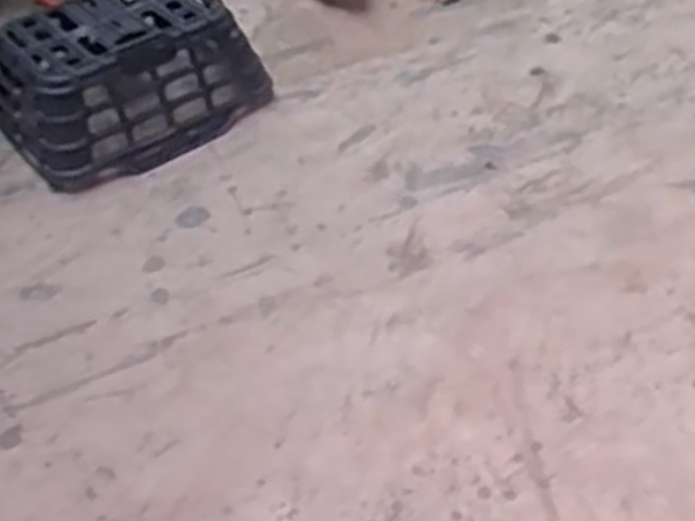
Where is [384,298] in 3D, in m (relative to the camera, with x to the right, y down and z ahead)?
(0.041, 0.041, 1.112)

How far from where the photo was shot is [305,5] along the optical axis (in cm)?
147.4

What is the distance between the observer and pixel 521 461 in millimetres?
969

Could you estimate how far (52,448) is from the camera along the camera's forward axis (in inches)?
38.77

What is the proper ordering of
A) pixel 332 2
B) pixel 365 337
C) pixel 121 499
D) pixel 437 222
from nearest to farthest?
pixel 121 499 → pixel 365 337 → pixel 437 222 → pixel 332 2

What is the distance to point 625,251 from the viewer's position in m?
1.143

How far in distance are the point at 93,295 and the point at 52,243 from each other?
0.315 ft

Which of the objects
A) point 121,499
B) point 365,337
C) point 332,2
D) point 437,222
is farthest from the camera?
point 332,2

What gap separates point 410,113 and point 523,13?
278mm

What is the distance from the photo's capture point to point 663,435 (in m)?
0.981

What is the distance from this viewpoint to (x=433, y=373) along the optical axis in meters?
1.043

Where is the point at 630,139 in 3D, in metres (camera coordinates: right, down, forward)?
(0.353, -0.151, 1.272)

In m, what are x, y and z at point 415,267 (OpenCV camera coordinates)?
(0.076, 0.008, 1.140)

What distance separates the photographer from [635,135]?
127.5 centimetres

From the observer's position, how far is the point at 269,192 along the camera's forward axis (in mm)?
1212

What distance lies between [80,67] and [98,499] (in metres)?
0.499

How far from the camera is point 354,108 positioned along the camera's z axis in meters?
1.316

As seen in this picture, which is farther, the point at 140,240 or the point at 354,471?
the point at 140,240

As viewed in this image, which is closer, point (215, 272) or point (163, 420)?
point (163, 420)

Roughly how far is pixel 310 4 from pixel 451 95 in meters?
0.280

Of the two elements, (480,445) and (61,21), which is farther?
(61,21)

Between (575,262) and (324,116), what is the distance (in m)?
0.378

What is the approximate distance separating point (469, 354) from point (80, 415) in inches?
15.47
